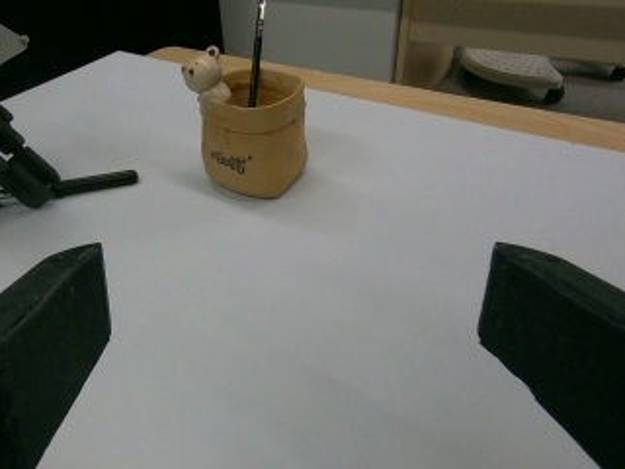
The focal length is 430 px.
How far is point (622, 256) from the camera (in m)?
0.25
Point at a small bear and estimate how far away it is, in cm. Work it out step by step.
Position in the image: (202, 69)
Edge pixels: (199, 55), (209, 98)
Size in pixels = √((209 − 199)² + (98 − 55)²) = 44 px
Actual size ≈ 2.9 cm
Depth = focal length × actual size / size in pixels = 430 × 2.9 / 44 = 28.3 cm
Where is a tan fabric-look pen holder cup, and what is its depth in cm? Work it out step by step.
Position in the image: (254, 145)
Edge pixels: (204, 133), (303, 133)
Size in pixels = 303 − 204 = 99 px
Actual size ≈ 7.4 cm
Depth = focal length × actual size / size in pixels = 430 × 7.4 / 99 = 32.1 cm
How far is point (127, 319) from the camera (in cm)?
25.6
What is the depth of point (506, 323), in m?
0.09
